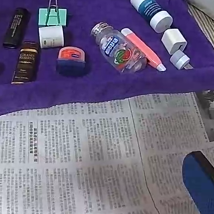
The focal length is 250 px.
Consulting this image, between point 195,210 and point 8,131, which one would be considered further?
point 8,131

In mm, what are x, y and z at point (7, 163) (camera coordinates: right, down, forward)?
(-103, 62, 239)

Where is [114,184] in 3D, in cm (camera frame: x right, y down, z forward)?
(0.8, 8.2, 25.0)

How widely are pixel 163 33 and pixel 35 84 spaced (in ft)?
0.753

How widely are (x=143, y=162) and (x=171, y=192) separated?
0.047 metres

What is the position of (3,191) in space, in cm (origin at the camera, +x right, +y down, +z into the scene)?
(-10.2, 8.8, 22.1)

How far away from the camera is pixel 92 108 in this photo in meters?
0.294

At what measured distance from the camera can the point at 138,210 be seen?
233 mm

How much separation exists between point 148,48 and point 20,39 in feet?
0.597

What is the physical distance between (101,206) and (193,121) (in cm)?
16.2

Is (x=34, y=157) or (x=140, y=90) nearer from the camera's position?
(x=34, y=157)

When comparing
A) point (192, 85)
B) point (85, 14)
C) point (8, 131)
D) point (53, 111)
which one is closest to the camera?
point (8, 131)

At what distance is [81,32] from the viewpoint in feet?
1.142

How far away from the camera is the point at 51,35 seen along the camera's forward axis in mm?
301

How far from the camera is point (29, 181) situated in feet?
0.767

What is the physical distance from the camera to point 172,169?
270 mm

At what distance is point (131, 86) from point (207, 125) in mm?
119

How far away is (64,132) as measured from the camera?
0.272 metres

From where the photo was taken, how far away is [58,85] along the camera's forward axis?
0.262 metres

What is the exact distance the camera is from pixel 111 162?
0.264 meters

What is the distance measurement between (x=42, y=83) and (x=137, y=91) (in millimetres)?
117

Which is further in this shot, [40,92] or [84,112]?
[84,112]

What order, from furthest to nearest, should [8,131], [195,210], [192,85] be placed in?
[192,85] > [8,131] > [195,210]
